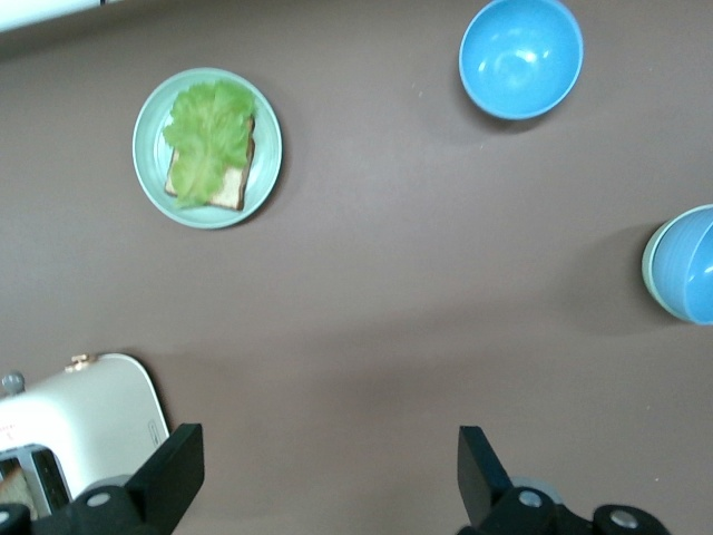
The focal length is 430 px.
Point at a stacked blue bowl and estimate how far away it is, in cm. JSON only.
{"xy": [689, 265], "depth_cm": 44.6}
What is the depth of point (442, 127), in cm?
54.4
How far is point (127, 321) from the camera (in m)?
0.613
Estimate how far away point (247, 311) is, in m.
0.594
